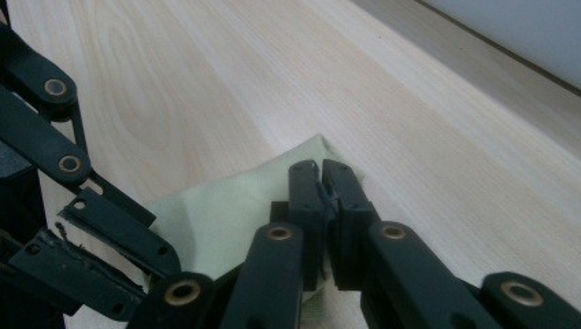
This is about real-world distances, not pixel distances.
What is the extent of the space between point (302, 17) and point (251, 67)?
5.5 cm

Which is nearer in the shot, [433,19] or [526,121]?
[526,121]

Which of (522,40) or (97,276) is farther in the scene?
(522,40)

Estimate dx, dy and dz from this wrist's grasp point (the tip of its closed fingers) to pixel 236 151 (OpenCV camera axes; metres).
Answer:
(-0.036, -0.013, 0.040)

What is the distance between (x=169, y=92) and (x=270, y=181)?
0.094m

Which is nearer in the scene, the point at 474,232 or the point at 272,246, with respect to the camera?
the point at 272,246

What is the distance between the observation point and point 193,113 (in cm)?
16.8

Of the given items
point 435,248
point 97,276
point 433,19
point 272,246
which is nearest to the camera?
point 272,246

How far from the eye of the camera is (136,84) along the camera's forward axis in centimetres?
18.3

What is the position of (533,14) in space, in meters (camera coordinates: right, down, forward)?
(0.116, -0.072, 0.141)

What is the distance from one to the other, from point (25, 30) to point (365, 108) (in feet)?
0.833

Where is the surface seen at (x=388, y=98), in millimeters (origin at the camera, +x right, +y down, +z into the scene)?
(53, -36, 160)

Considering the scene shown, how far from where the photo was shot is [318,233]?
2.90 inches

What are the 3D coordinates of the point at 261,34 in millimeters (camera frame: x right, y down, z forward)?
(-19, -85, 196)

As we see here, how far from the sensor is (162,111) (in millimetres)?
170

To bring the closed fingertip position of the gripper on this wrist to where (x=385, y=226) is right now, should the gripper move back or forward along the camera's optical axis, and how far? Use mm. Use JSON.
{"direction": "back", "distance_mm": 43}

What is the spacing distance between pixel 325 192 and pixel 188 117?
11.0 centimetres

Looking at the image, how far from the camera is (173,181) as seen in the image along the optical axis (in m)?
0.147

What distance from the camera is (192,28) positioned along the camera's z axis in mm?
206

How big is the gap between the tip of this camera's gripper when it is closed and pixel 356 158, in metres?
0.040

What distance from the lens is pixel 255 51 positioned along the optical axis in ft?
0.618

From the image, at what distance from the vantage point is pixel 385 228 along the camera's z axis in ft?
0.226

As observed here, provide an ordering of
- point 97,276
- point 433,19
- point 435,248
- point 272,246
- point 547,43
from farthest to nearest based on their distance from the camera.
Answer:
point 433,19
point 547,43
point 435,248
point 97,276
point 272,246

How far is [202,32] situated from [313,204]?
6.89 inches

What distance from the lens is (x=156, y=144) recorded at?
159 millimetres

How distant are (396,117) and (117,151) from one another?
14.9cm

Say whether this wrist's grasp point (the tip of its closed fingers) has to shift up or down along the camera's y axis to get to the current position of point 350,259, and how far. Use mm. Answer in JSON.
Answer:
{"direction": "down", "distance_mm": 17}
